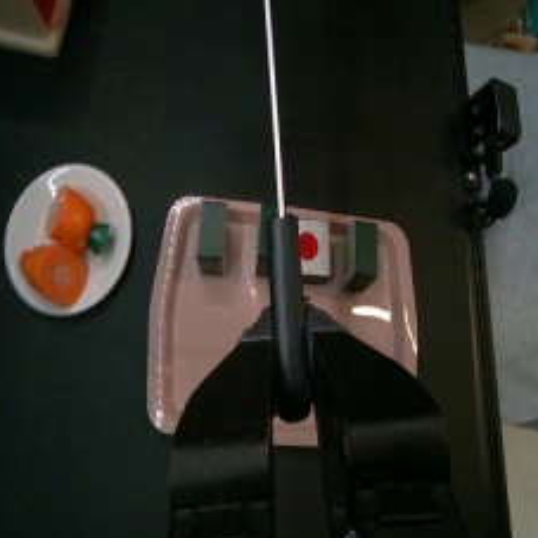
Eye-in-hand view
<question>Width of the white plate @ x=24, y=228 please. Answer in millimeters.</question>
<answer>95 mm wide.</answer>
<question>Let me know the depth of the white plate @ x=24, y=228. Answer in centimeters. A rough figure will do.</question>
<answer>Roughly 30 cm from the viewpoint.</answer>
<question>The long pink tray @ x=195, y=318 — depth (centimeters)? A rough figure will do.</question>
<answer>Roughly 30 cm.</answer>
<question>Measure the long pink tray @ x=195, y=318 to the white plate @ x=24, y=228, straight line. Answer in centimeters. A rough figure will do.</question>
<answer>About 15 cm.</answer>
